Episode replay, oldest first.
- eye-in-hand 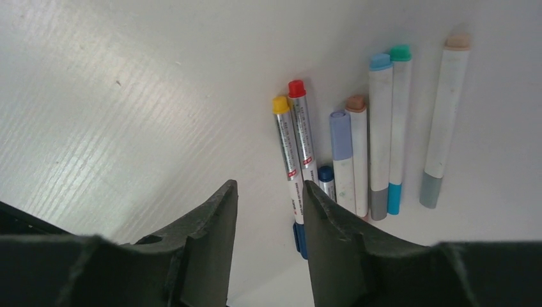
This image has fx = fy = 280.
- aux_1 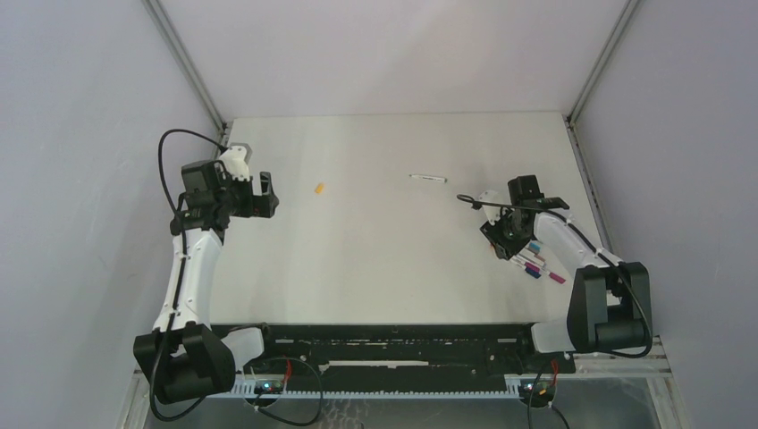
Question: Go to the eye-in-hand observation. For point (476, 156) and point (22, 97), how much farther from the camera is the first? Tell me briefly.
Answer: Roughly 1.3 in.

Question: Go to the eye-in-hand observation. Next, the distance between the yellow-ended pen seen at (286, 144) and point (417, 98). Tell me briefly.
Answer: Straight line: 3.4 in.

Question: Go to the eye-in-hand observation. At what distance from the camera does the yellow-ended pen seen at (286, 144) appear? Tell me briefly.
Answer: Around 7.0 in.

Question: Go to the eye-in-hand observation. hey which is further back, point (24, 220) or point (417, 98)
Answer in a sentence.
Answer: Point (24, 220) is further away.

